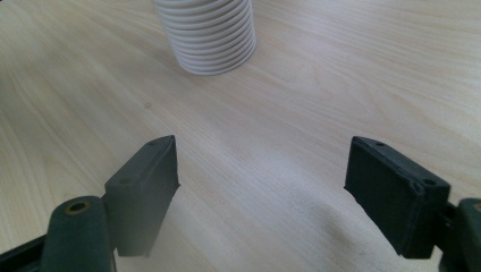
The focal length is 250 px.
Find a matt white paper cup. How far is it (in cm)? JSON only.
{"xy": [208, 25], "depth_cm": 16.7}
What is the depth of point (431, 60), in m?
0.173
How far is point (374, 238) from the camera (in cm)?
11.7
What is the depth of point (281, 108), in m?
0.171
